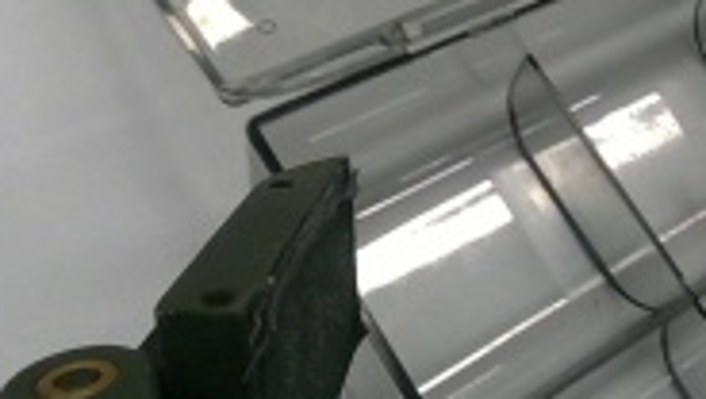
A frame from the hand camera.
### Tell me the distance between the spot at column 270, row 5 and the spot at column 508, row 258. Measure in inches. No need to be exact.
The distance is about 3 in.

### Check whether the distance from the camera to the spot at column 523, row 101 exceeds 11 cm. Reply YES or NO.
YES

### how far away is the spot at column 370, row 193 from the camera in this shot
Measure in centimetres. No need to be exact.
It's roughly 18 cm from the lens.

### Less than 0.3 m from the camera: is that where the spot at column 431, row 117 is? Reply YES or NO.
YES

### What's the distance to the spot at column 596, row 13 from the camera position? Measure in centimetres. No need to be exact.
It's 17 cm away.

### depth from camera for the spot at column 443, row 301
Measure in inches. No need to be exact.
Maybe 7 in.

